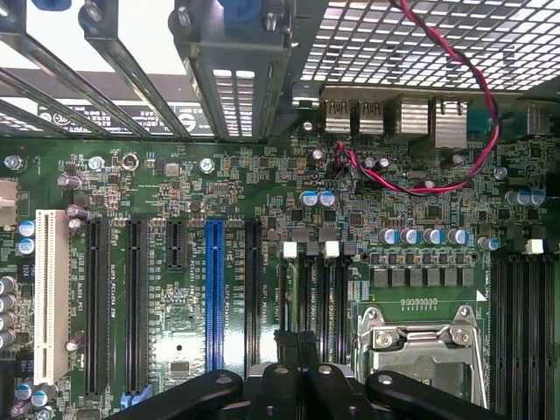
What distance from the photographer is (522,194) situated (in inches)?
7.76

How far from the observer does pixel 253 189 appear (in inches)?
7.54

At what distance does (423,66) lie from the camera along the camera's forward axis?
0.14 metres

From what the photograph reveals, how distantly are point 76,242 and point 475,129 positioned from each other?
0.756 ft

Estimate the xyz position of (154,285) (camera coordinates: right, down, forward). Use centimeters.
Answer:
(-6.8, 3.9, 18.6)

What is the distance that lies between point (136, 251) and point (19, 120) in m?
0.08

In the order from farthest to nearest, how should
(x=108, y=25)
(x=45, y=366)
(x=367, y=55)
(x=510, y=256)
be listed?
(x=510, y=256) → (x=45, y=366) → (x=367, y=55) → (x=108, y=25)

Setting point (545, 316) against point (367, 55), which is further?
point (545, 316)

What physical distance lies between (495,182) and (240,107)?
164mm

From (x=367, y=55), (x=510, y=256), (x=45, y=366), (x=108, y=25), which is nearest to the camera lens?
(x=108, y=25)

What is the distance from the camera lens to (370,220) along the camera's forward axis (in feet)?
0.65

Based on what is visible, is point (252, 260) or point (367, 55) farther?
point (252, 260)

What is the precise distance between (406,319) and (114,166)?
0.18 metres

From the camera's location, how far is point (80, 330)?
18.3 centimetres

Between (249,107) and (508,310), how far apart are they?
190 mm

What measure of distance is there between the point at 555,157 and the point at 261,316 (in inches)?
7.93

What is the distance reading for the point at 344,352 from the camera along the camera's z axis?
19.2cm

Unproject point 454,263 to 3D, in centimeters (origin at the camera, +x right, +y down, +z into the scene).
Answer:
(10.3, 2.9, 20.1)

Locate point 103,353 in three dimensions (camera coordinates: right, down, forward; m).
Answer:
(-0.093, 0.074, 0.182)

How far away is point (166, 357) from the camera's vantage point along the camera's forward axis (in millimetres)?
186

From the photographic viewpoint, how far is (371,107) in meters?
0.18

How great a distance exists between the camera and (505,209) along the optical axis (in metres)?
0.20
